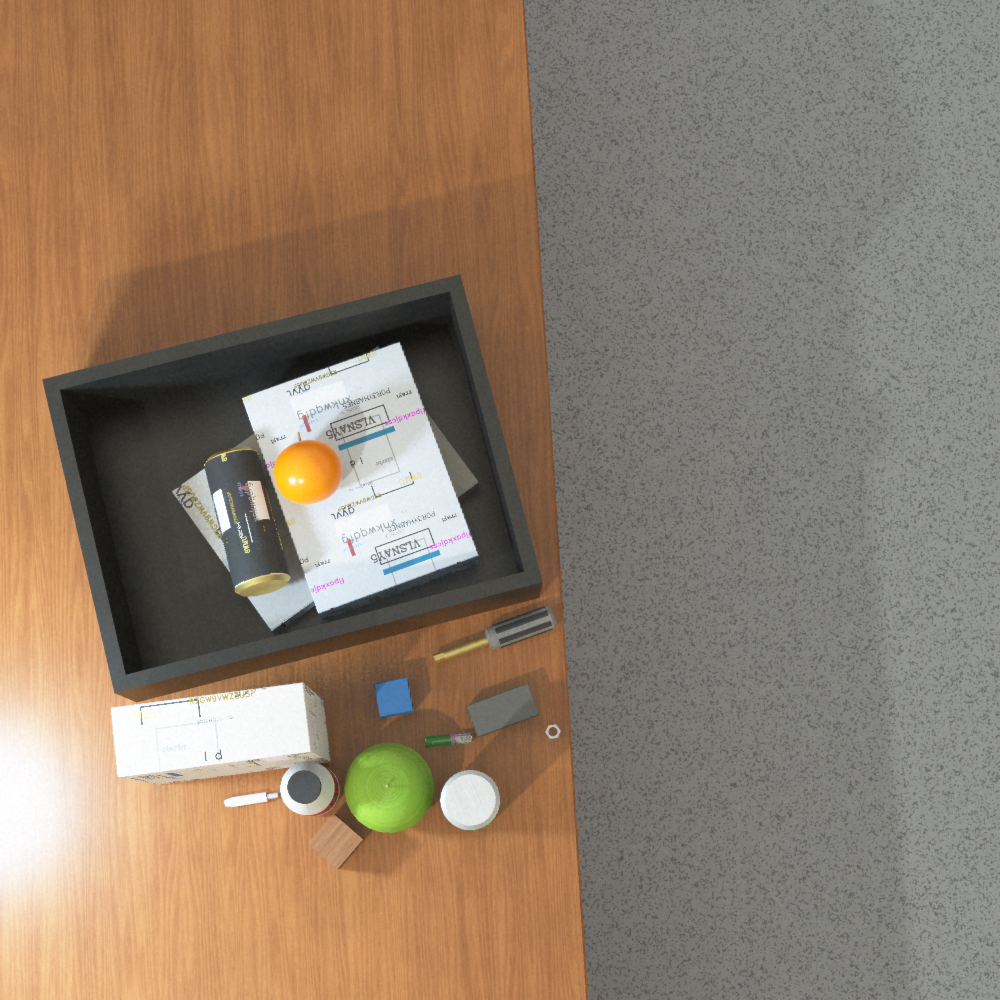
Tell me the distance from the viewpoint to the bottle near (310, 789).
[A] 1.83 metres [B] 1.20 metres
[A]
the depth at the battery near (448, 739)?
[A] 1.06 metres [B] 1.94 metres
[B]
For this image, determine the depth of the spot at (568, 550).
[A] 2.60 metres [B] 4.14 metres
[A]
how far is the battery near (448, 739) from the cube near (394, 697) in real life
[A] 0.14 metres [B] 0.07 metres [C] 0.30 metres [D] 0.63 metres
[B]
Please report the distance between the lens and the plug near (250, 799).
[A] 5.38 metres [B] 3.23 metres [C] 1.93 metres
[C]
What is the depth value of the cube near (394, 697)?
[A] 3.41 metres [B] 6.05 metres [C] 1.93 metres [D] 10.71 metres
[C]
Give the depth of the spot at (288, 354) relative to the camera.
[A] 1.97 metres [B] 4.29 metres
[A]
